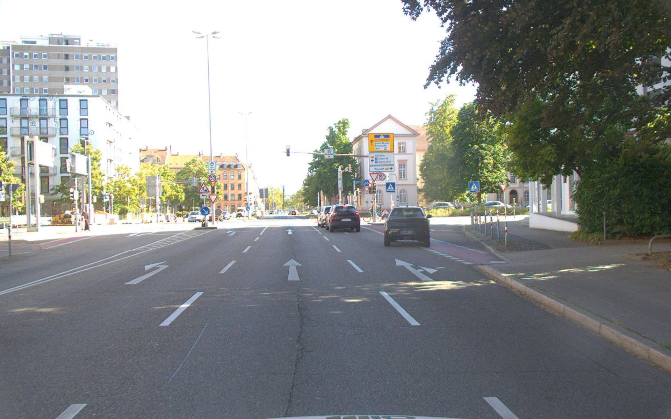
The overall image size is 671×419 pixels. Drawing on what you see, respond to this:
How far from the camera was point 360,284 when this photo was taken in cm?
1131

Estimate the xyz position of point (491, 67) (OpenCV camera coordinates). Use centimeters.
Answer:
(337, -296, 1262)

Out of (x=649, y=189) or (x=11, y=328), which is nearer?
(x=11, y=328)

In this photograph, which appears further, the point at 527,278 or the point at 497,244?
the point at 497,244

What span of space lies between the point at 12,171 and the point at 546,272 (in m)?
80.1

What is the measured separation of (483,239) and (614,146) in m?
6.35

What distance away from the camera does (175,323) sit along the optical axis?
7.56 meters

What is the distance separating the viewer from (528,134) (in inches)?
802

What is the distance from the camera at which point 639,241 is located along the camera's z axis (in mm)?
18485

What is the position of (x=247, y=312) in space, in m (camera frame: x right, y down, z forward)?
(-1.37, 1.48, 8.23)

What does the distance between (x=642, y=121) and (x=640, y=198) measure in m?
5.01

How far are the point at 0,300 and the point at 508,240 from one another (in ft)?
57.7

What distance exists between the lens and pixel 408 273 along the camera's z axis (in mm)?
13094

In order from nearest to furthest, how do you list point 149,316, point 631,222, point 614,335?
point 614,335, point 149,316, point 631,222

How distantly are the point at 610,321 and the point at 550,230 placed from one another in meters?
21.6

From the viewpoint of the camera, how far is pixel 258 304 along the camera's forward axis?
892cm

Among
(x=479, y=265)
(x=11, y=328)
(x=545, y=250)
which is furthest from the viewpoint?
(x=545, y=250)

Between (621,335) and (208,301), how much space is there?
6093 mm

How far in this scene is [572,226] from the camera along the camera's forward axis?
25430mm

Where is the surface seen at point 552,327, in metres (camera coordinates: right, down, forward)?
(2.75, 1.51, 7.34)

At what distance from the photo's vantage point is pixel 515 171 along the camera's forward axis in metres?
24.3

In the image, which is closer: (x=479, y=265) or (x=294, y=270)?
(x=294, y=270)

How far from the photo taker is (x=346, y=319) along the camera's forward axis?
7.77m
